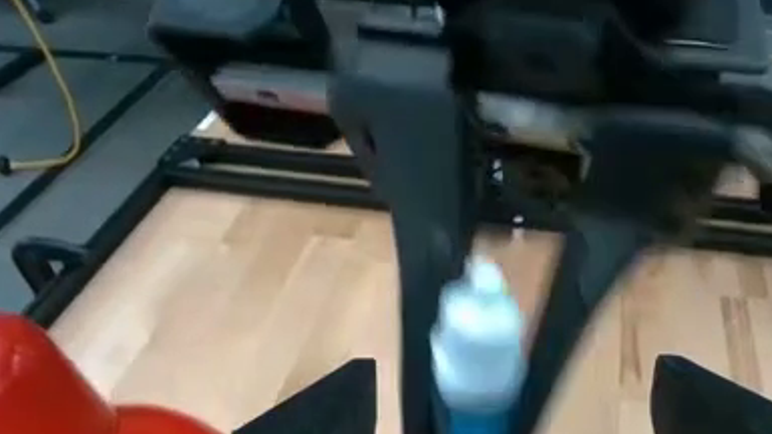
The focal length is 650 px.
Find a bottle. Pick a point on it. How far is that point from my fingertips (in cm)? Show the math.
Where the fingertips would meet: pixel (521, 392), depth ≈ 11.0 cm
Bottle: pixel (479, 364), depth ≈ 13.1 cm
Forward = object depth − fingertip depth = 13.1 − 11.0 = 2.1 cm
Right of the fingertips ≈ -0.6 cm
Down from the fingertips ≈ -0.2 cm
Straight-line distance = √(forward² + right² + down²) = √(2.1² + (-0.6)² + (-0.2)²) = 2.2 cm
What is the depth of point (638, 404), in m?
0.55
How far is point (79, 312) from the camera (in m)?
0.63
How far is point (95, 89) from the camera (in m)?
2.85
